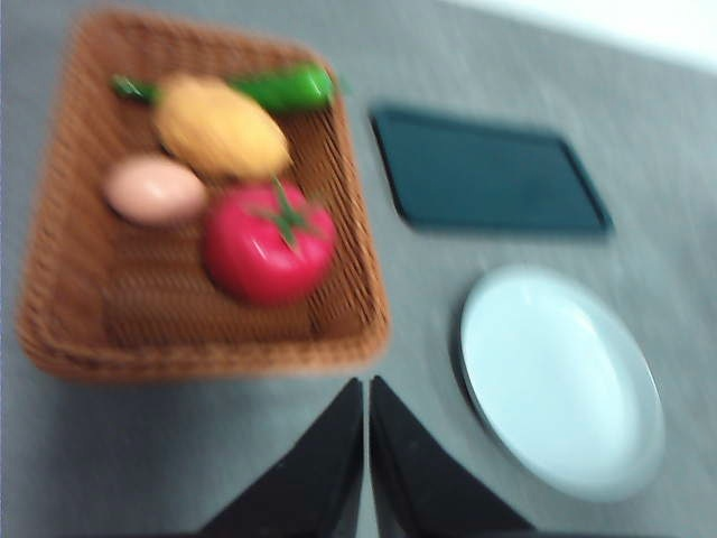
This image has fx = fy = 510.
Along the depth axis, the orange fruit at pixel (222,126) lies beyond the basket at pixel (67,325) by 0.081 metres.
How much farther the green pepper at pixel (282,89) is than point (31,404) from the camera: 0.119 metres.
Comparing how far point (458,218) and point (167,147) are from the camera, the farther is point (458,218).
